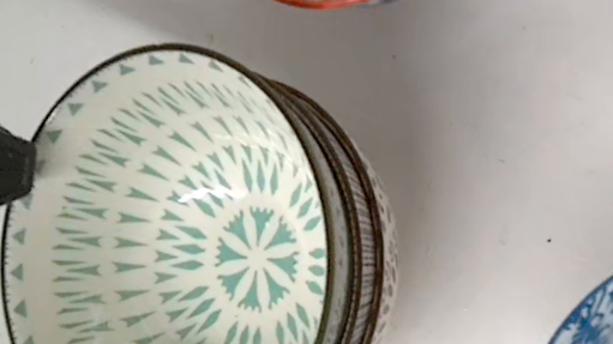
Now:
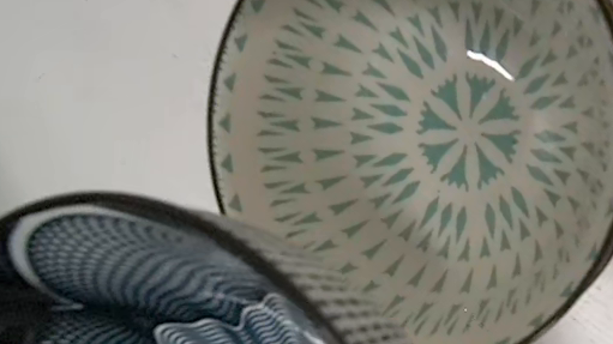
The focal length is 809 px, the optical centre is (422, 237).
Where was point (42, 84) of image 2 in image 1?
out of view
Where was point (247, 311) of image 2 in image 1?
moved
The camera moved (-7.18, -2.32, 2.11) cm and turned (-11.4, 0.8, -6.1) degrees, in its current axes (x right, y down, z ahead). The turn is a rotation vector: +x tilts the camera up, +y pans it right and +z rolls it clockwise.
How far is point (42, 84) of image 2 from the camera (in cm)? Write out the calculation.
Match in image 1: out of view, so can't triangulate
Depth by eye ≈ 37.3 cm
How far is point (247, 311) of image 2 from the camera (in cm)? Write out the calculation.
Match in image 1: it moved, so can't triangulate
Depth by eye ≈ 14.1 cm
